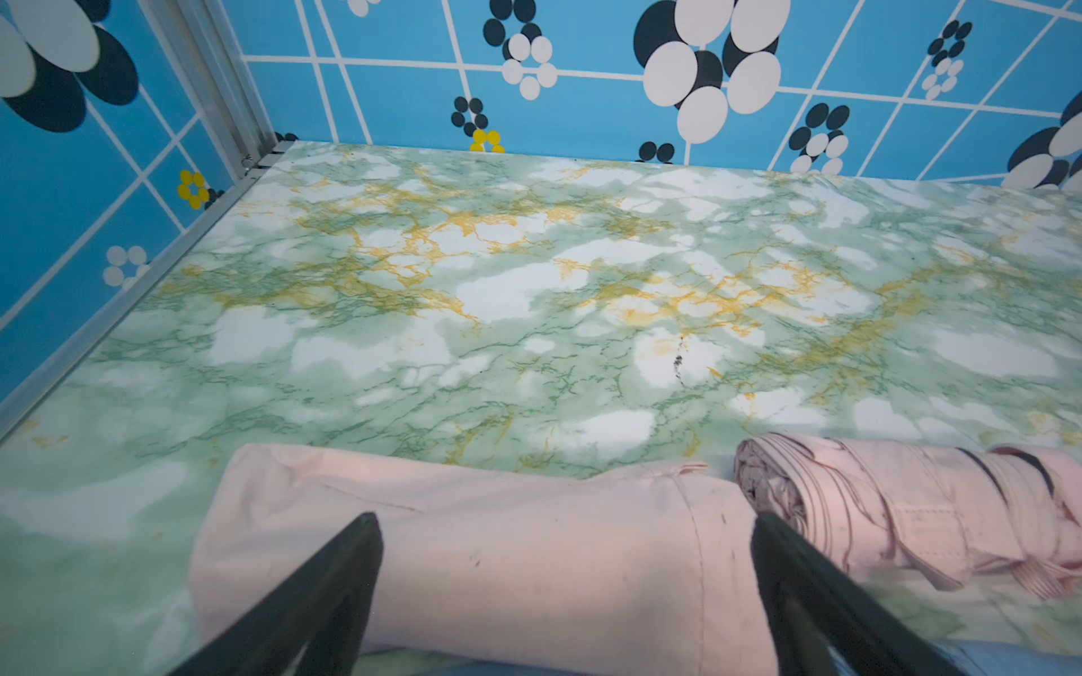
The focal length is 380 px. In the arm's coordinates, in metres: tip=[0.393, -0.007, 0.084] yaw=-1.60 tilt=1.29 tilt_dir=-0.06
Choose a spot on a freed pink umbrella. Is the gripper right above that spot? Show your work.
Freed pink umbrella: at (913, 515)
Where the gripper would land: (550, 569)
Offset right in the picture: about 0.135 m
Offset up in the picture: about 0.020 m
Picture right, in the arm's axes = (cos(yaw), sin(yaw)) = (cos(-1.60), sin(-1.60)) = (-0.029, -1.000)
Picture up, in the arm's axes = (-sin(yaw), cos(yaw)) = (1.000, -0.029)
Move = offset right * picture right + offset up * picture up = 0.135 * (-0.029, -1.000) + 0.020 * (1.000, -0.029) = (0.016, -0.136) m
Goal = tip + move = (0.393, -0.007) + (0.016, -0.136) = (0.409, -0.143) m
Length of the move = sqrt(0.016^2 + (-0.136)^2) = 0.137 m
Lined up (within 0.02 m)? 0.137 >= 0.02, so no
